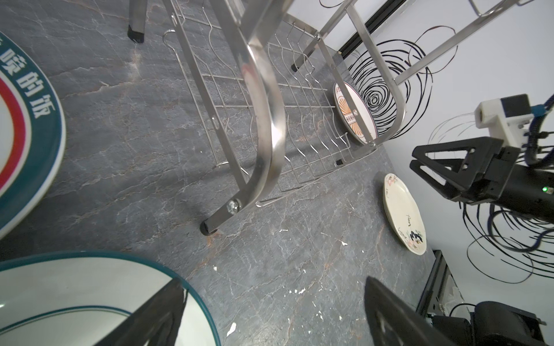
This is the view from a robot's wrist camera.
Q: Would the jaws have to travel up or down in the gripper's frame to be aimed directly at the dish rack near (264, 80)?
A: up
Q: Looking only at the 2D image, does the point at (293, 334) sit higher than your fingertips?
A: no
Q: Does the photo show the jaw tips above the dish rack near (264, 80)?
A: no
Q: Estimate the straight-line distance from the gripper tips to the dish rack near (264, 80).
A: 96 millimetres
